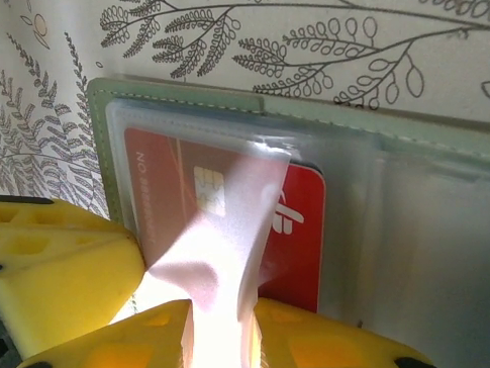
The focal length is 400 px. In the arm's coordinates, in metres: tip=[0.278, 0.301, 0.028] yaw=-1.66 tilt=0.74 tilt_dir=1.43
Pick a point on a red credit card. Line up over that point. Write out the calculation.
Red credit card: pixel (167, 164)
Going straight down, the gripper lands at: (235, 304)
Error right in the picture: about -0.019 m
Error up in the picture: about 0.032 m
Picture right, in the arm's axes = (cos(yaw), sin(yaw)) = (cos(-1.66), sin(-1.66)) = (-0.089, -0.996)
Picture up, in the arm's axes = (-sin(yaw), cos(yaw)) = (0.996, -0.089)
Move = error right * picture right + error up * picture up = -0.019 * (-0.089, -0.996) + 0.032 * (0.996, -0.089) = (0.034, 0.016) m
Target = tip + move = (0.278, 0.301) + (0.034, 0.016) = (0.312, 0.317) m
Distance to move = sqrt(0.034^2 + 0.016^2) = 0.038 m
Lined up already (within 0.02 m)? 0.038 >= 0.02, so no
